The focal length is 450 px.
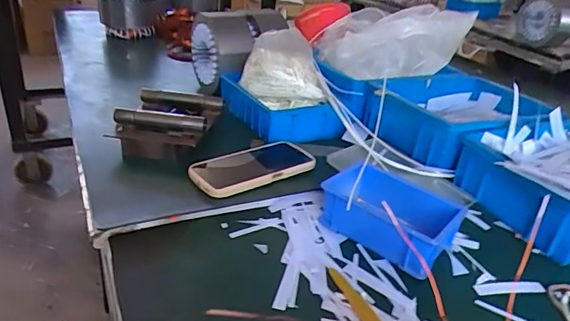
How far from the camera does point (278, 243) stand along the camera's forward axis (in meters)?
0.497

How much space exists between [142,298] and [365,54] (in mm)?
559

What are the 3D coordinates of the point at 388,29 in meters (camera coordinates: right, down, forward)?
(0.190, -0.239, 0.817)

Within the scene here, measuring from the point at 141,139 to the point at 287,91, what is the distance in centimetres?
25.5

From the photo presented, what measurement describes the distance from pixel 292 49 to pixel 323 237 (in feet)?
1.485

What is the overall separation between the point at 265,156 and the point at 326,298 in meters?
0.275

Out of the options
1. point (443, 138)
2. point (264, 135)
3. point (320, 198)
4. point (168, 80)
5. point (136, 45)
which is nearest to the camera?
point (320, 198)

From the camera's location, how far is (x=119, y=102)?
80.6 centimetres

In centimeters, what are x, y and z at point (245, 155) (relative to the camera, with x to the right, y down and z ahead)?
(-5.8, -0.7, 64.8)

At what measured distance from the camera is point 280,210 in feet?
1.804

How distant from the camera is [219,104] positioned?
71.2 centimetres

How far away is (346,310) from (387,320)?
0.039m

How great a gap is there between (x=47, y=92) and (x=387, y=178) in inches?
81.02

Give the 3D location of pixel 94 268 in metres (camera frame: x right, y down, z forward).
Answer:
(-0.638, 0.360, 1.496)

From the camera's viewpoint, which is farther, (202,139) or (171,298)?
(202,139)

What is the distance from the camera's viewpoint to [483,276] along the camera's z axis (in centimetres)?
48.5

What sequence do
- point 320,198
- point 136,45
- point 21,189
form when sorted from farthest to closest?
point 21,189
point 136,45
point 320,198

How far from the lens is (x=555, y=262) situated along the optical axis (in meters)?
0.529

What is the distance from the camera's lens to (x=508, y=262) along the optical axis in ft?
1.885

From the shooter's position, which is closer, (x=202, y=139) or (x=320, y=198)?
(x=320, y=198)

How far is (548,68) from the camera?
126.8cm

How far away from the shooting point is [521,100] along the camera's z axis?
0.674 meters

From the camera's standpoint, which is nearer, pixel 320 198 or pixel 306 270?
pixel 306 270
